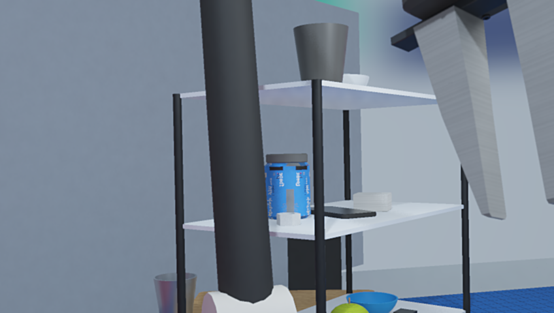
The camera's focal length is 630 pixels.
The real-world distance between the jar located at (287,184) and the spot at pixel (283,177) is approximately 12 millimetres.
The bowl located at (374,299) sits 1248 millimetres from the camera.
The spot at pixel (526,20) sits 313 millimetres from the camera.
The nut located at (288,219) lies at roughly 942 millimetres from the camera.
